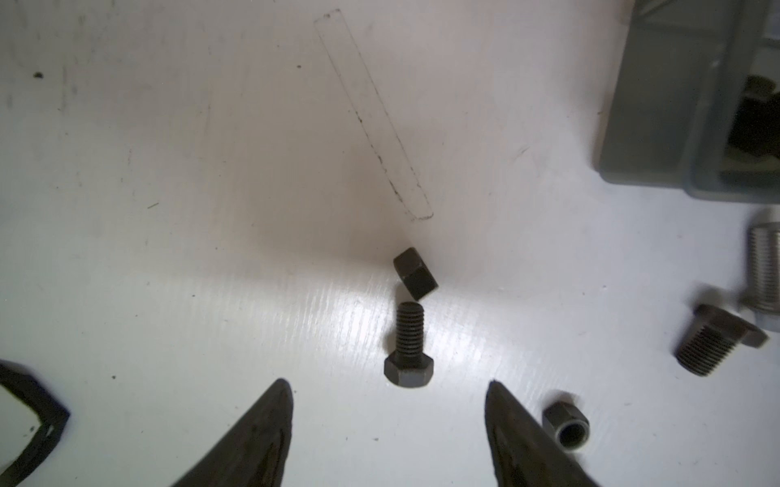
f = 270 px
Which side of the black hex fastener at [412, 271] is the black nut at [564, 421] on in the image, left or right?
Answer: Right
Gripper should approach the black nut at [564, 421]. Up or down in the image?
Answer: Down
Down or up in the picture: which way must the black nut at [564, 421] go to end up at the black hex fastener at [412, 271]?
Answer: Up
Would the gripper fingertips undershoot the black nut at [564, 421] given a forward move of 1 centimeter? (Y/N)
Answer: Y
